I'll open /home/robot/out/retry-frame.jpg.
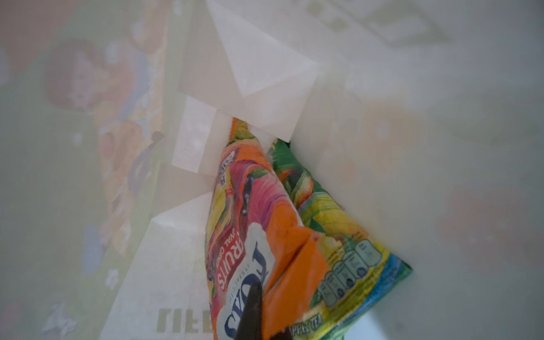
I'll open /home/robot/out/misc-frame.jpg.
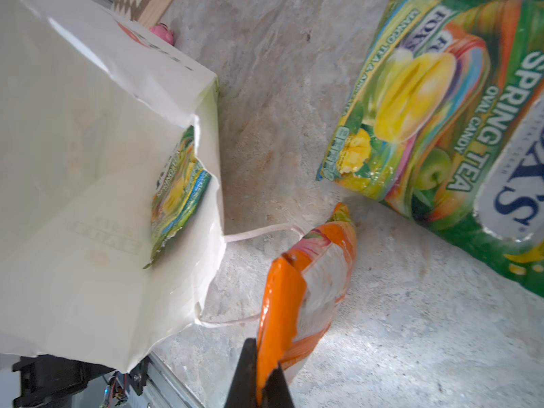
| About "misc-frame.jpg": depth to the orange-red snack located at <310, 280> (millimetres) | 90 |
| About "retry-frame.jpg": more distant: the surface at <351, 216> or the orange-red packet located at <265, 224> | surface at <351, 216> |
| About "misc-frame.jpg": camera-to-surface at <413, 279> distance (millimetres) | 173 |
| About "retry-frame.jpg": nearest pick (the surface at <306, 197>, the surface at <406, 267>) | surface at <406, 267> |
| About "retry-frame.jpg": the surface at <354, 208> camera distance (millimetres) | 144 |
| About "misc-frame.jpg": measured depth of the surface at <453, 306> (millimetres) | 158 |
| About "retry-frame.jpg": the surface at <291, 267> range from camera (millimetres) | 78 |
